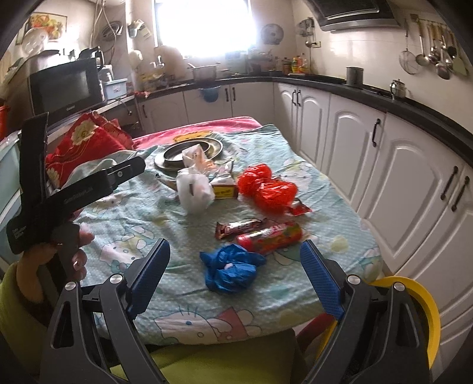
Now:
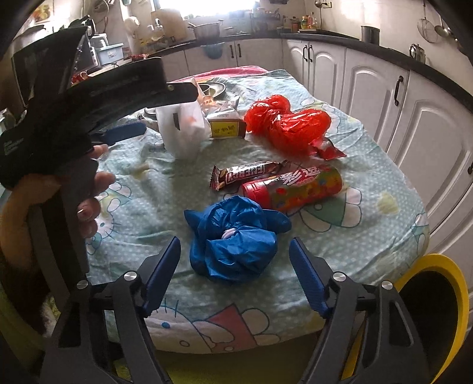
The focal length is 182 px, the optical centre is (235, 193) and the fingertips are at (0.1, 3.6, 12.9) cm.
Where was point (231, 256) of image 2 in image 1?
[230, 278]
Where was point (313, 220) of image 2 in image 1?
[281, 258]
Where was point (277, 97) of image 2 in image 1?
[262, 166]
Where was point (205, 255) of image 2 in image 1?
[214, 279]
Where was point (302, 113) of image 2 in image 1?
[278, 185]
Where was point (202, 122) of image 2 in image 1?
[208, 189]
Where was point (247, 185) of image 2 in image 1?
[239, 237]
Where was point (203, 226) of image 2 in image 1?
[213, 262]
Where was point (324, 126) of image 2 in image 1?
[293, 194]
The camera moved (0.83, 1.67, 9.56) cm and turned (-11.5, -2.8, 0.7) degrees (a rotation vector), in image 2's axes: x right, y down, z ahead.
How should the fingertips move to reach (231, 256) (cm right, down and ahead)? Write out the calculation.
Match in image 1: (230, 278)
Lens distortion: too large to triangulate
Depth by eye ~ 10.8 cm
Right of the camera ~ -0.2 cm
Down from the camera ~ 3.9 cm
From the fingertips = (right, down, depth) - fingertips = (-0.2, 3.9, 10.8) - (0.1, 3.6, 12.9) = (-0.3, 0.3, -2.1) cm
Between the fingers? yes
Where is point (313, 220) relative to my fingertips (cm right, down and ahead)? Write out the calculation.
Match in image 1: (281, 258)
Lens distortion: small
With the camera's turn undone = (281, 258) rotated by (11.5, 2.8, -0.7) degrees = (289, 219)
Disparity in x = 289 - 313 = -24 px
Pixels from centre = 289 - 235 = 54 px
Depth = (focal length * move right - pixels from centre * move ahead) / disparity = (182 * 0.83 - 54 * 9.56) / (-24) = (151.06 - 516.24) / (-24) = -365.18 / (-24) = 15.2 cm
Right of the camera ~ 7.0 cm
Down from the camera ~ 2.4 cm
From the fingertips = (right, down, depth) - fingertips = (7.0, 2.4, 15.2) - (0.1, 3.6, 12.9) = (6.9, -1.2, 2.3) cm
Between the fingers? no
